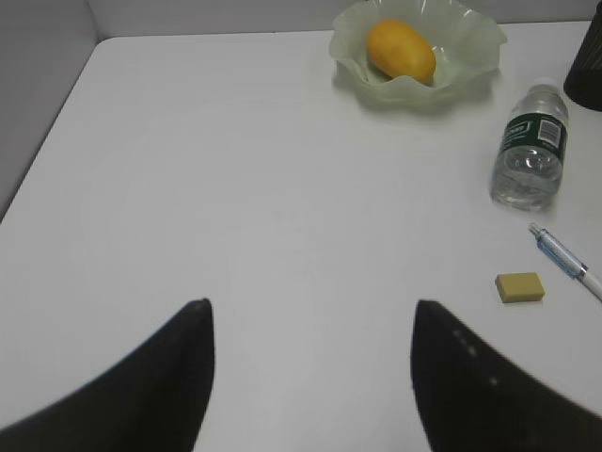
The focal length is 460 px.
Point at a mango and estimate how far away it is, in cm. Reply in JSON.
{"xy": [402, 50], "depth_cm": 55.6}
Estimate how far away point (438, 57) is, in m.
0.62
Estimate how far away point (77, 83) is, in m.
0.61
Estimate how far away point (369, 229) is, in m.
0.44
